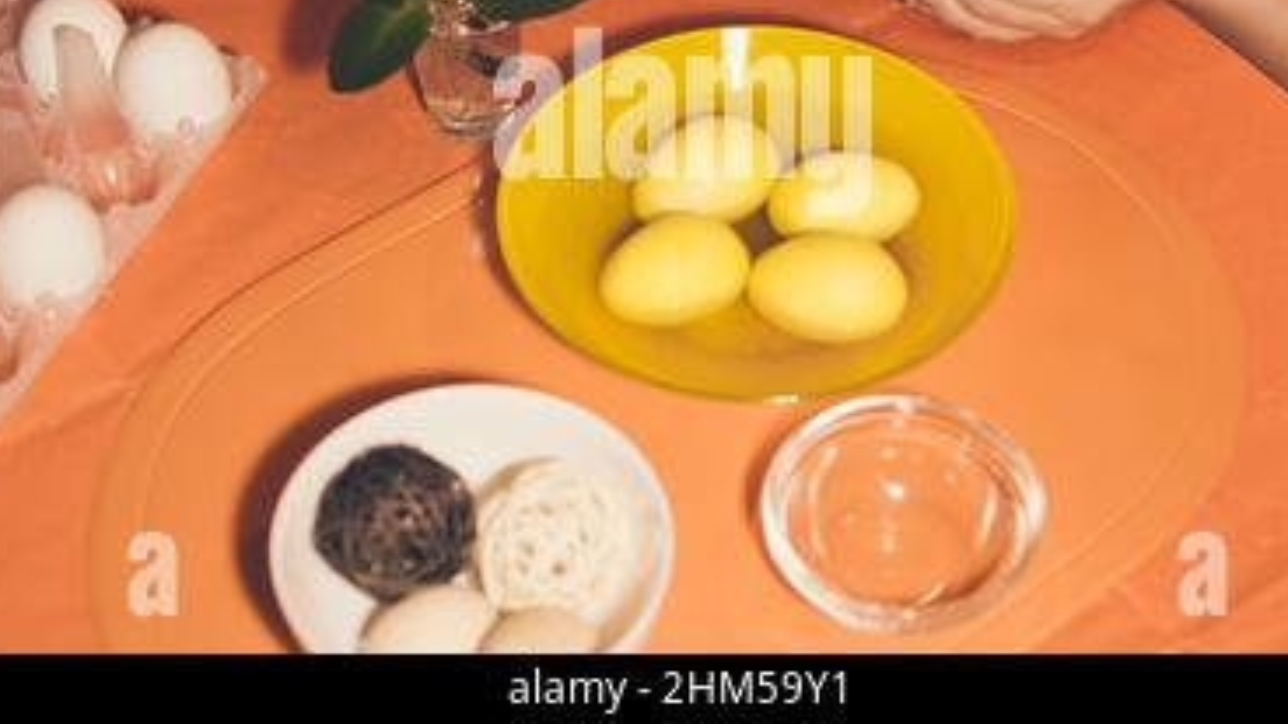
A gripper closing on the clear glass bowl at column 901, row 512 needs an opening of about 0.101 m.
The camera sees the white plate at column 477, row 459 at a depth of 0.939 m.
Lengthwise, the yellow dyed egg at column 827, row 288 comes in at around 0.057 m.
